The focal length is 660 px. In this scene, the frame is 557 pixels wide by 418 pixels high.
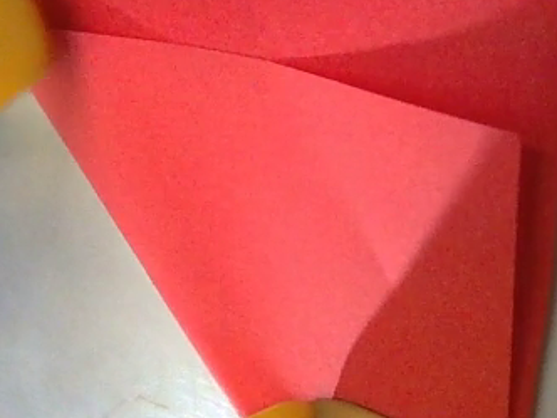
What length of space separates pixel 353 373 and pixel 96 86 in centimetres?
5.6

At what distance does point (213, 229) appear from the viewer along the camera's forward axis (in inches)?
3.64

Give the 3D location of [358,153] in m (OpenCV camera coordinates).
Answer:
(0.009, -0.006, 0.072)

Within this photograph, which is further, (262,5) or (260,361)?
(260,361)

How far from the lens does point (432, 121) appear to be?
6.5 centimetres

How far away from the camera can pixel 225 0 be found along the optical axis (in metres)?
0.078

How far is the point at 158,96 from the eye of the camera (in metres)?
0.091

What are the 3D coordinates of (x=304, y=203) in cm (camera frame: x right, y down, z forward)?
(0.3, -0.1, 8.0)

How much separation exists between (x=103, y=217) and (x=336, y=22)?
6.1 cm

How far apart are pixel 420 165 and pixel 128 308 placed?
6.9 centimetres

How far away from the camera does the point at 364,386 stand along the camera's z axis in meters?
0.084

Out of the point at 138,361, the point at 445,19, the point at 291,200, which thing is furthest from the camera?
the point at 138,361

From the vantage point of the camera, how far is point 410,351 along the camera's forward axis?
0.077 m

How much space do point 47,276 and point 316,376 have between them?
0.069m

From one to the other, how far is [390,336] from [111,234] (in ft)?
0.183

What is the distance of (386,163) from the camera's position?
70 millimetres

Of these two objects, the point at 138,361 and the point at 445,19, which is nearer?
the point at 445,19

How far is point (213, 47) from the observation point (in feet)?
0.267

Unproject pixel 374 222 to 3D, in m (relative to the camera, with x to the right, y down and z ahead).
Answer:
(0.011, 0.001, 0.074)

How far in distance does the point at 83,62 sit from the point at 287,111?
0.039 metres

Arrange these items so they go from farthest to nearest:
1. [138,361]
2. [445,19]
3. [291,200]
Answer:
[138,361] → [291,200] → [445,19]

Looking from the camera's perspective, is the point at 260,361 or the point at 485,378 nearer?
the point at 485,378

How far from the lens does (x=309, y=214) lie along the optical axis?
80mm
